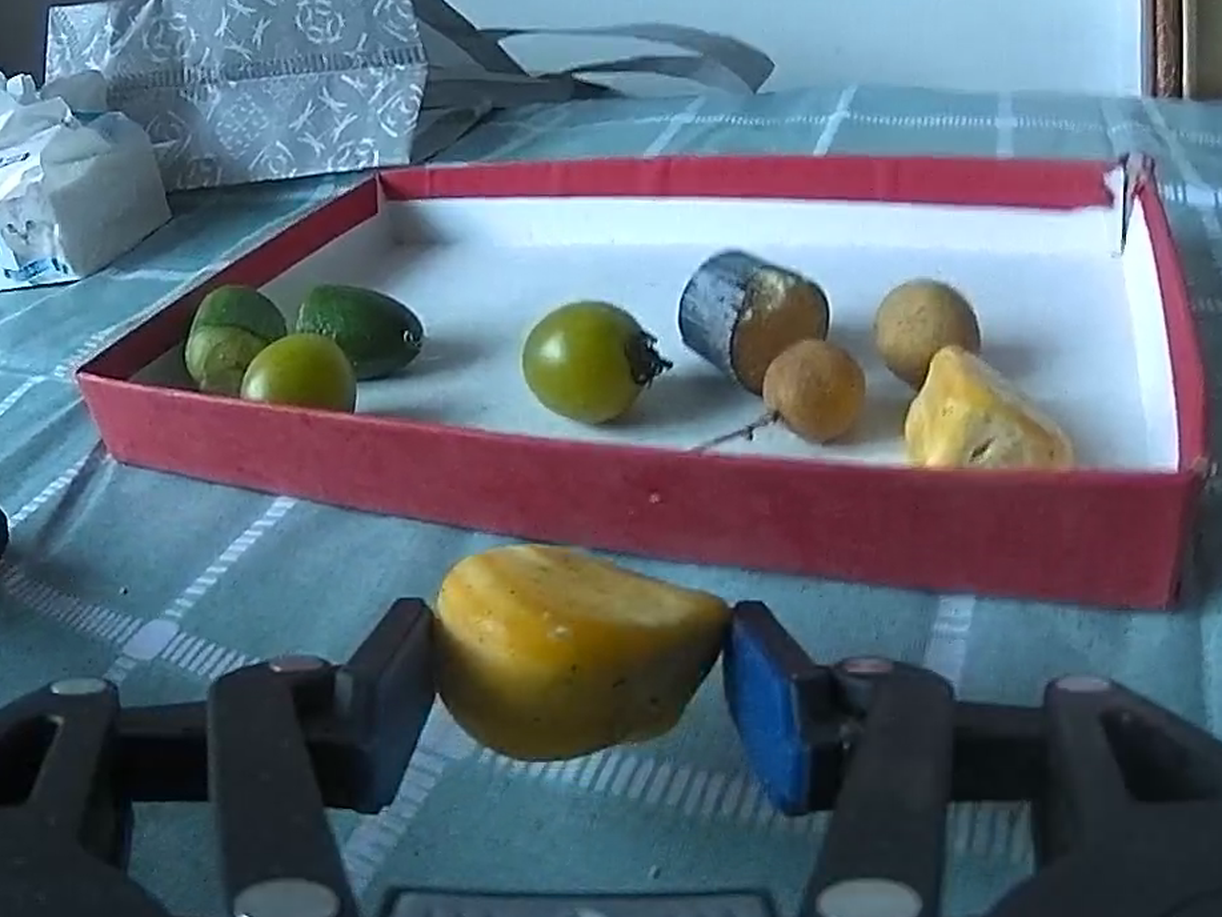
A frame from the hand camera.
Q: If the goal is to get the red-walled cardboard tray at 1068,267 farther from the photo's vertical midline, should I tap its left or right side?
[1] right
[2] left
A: 2
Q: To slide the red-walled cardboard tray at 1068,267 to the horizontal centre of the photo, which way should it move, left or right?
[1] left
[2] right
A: 1
